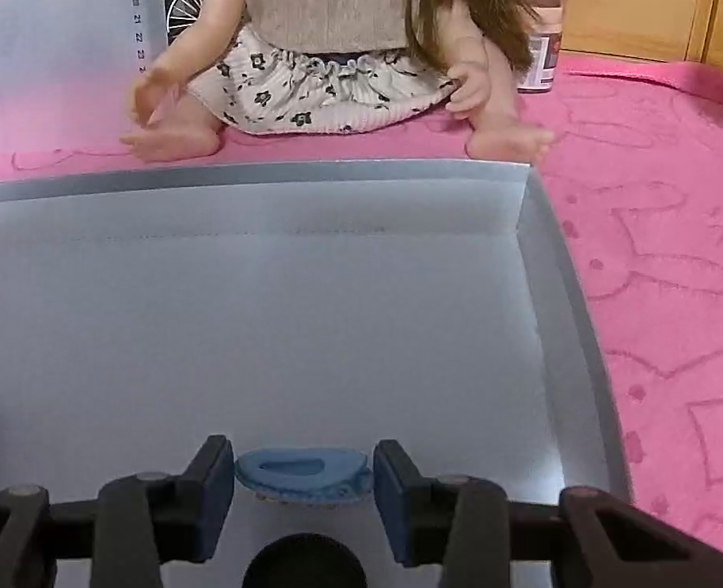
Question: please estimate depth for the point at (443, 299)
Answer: 0.218 meters

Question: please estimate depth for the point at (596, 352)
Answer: 0.162 meters

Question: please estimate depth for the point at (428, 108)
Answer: 0.311 meters

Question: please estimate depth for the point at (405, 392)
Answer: 0.192 meters

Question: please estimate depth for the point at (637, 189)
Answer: 0.267 meters

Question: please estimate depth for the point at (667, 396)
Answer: 0.189 meters

